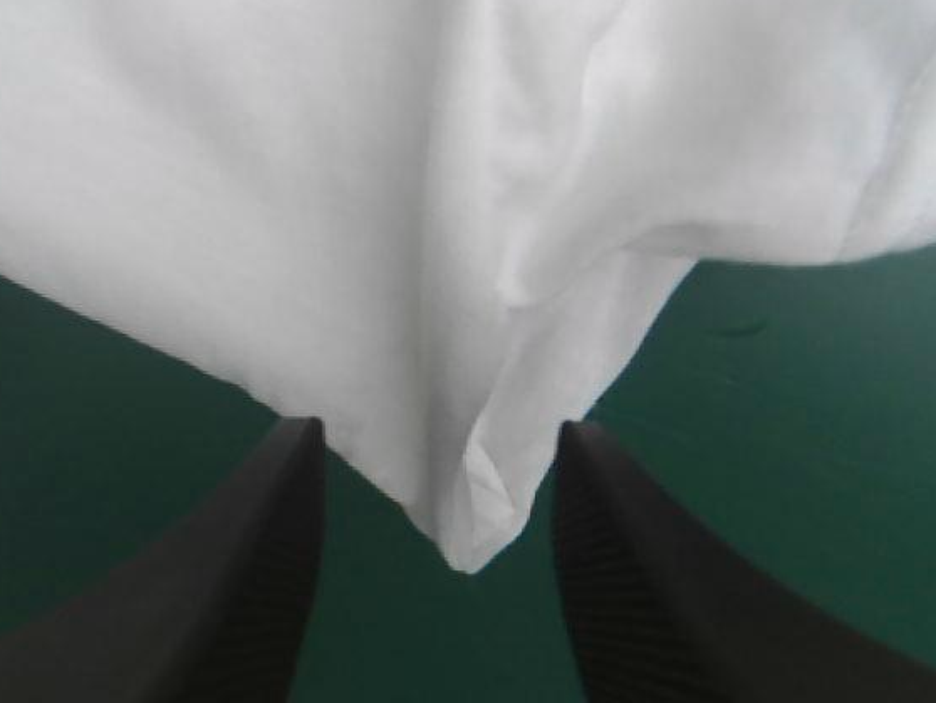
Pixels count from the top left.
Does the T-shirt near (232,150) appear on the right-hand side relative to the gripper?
No
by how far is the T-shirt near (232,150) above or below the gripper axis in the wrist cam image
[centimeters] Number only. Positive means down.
-3.9
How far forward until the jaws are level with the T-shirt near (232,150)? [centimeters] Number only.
4.5
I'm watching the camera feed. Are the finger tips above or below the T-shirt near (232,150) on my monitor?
Below
